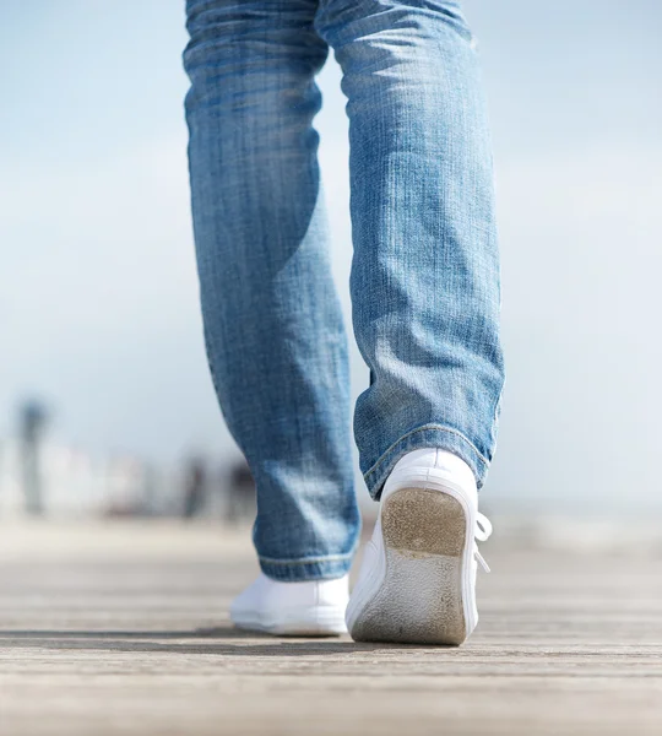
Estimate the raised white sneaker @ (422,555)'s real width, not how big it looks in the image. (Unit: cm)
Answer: 11 cm.
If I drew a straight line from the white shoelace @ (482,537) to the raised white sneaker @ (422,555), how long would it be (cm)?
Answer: 8 cm.
